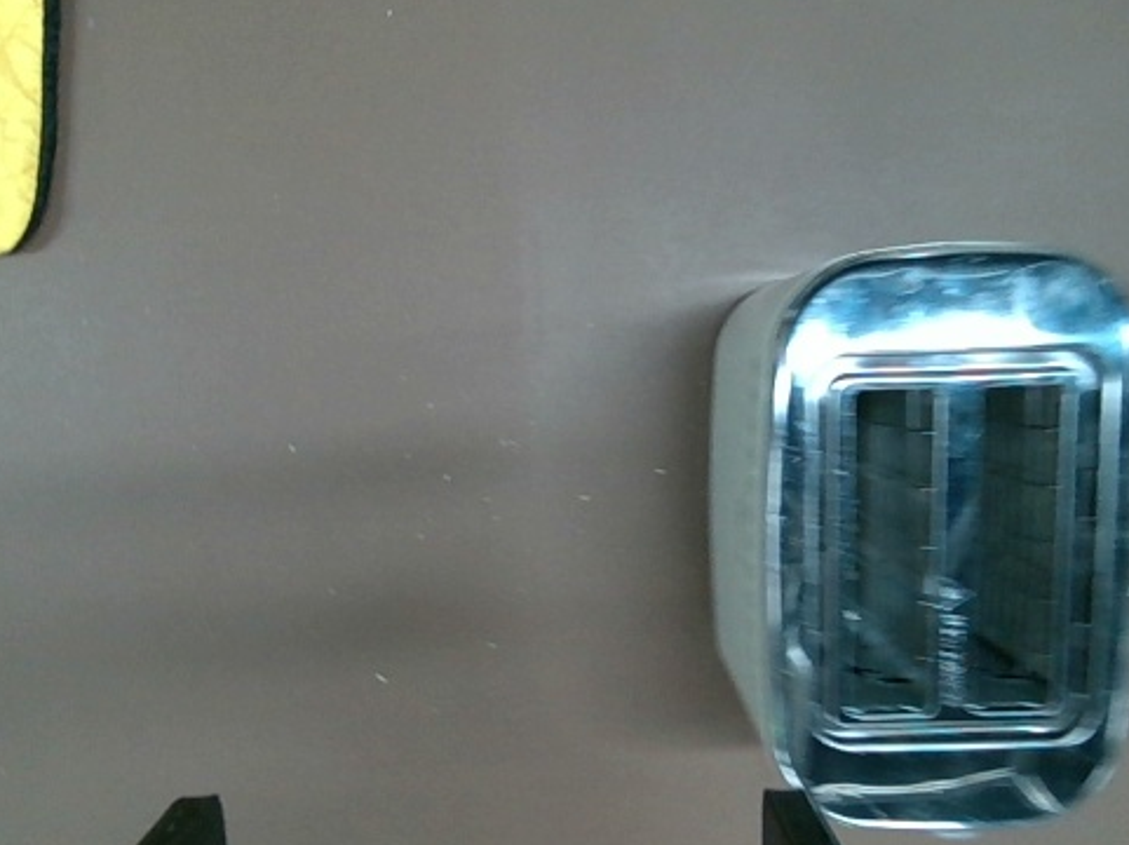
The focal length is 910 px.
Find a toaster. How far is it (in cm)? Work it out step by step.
Location: (947, 533)
Edge pixels: (812, 272), (1089, 792)
Apparent span = √((1089 − 812)² + (792 − 272)²) = 589 px
True span ≈ 25.3 cm
Distance = focal length × true span / apparent span = 910 × 25.3 / 589 = 39.1 cm
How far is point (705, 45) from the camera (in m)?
0.519
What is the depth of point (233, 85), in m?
0.529
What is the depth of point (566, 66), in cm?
52.3
